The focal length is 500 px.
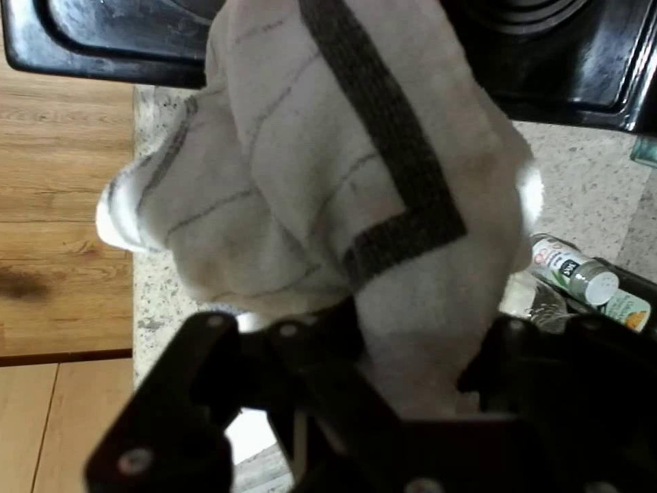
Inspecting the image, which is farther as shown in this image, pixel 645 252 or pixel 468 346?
pixel 645 252

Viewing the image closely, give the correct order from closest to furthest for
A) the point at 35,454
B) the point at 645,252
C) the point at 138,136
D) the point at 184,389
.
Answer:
1. the point at 184,389
2. the point at 138,136
3. the point at 645,252
4. the point at 35,454

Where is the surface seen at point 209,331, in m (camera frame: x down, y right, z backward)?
(0.020, -0.028, -0.117)

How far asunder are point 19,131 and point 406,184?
53.43 inches

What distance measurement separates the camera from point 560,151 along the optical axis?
1.971ft

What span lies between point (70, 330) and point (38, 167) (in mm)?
486

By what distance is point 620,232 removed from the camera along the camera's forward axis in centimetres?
68.5

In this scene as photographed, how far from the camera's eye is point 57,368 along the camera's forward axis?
136.6 centimetres

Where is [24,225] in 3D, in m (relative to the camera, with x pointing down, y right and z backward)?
(-0.056, -0.810, -1.292)

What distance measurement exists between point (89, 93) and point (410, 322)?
131.7cm

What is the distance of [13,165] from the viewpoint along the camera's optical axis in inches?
48.08

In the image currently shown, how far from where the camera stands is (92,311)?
143.5cm

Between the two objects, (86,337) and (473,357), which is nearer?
(473,357)

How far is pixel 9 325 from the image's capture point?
4.489 feet

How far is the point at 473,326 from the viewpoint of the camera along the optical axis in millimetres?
125

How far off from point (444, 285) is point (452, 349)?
0.016 meters

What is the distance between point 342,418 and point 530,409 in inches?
1.46

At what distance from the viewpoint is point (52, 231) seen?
1.322 m

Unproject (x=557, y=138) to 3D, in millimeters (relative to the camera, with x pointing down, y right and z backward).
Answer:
(-123, 260, -592)

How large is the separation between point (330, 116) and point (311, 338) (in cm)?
5.3

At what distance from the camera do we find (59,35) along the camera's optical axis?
0.342 m

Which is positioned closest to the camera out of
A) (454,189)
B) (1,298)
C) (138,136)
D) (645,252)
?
(454,189)
